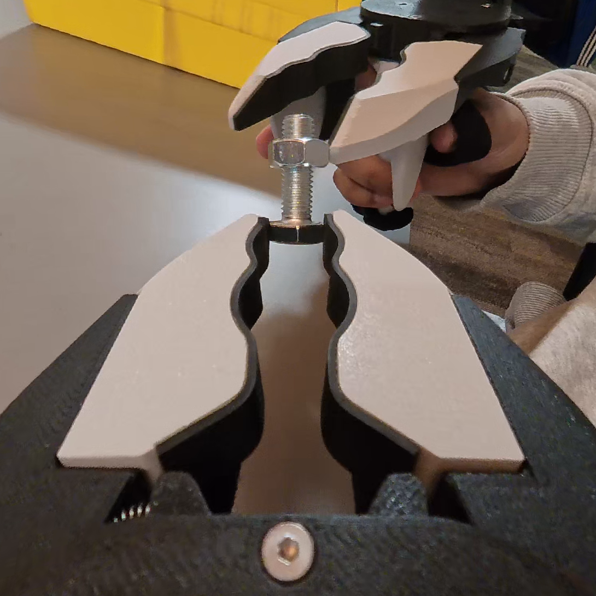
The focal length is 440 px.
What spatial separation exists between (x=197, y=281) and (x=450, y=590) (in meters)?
0.071

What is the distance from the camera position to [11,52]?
34.0 cm

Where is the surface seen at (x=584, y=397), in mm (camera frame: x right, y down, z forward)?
(142, 47, 227)

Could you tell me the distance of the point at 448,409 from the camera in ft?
0.239

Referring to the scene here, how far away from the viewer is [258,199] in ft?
0.952

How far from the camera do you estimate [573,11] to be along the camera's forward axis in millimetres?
1752

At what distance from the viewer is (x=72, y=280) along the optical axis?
0.217m

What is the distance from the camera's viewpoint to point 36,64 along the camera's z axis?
33.6cm

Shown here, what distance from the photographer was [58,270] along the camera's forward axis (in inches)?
8.59

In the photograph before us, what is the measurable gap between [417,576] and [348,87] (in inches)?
8.17

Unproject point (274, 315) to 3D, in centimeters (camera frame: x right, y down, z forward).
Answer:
(-1.2, 0.7, 23.2)

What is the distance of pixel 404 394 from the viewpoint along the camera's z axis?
7.5 centimetres

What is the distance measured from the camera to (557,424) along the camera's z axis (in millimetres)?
71

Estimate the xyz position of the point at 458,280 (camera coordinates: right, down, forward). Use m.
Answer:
(0.513, -0.073, 1.420)
